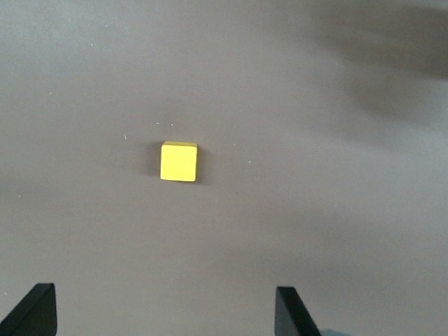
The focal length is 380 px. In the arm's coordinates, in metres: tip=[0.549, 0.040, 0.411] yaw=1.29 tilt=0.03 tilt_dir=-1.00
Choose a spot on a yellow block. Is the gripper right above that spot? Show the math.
Yellow block: pixel (179, 155)
Spot straight below the gripper: (188, 165)
Error right in the picture ≈ -0.013 m
Error up in the picture ≈ 0.015 m
Picture right, in the arm's axes = (cos(yaw), sin(yaw)) = (cos(1.29), sin(1.29)) = (0.277, 0.961)
Picture up, in the arm's axes = (-sin(yaw), cos(yaw)) = (-0.961, 0.277)
Move = error right × picture right + error up × picture up = -0.013 × (0.277, 0.961) + 0.015 × (-0.961, 0.277) = (-0.018, -0.008) m
Goal = tip + move = (0.549, 0.040) + (-0.018, -0.008) = (0.531, 0.032) m
Length of the move = √((-0.018)² + (-0.008)²) = 0.01970 m
Lined up (within 0.02 m)? 0.01970 < 0.02, so yes
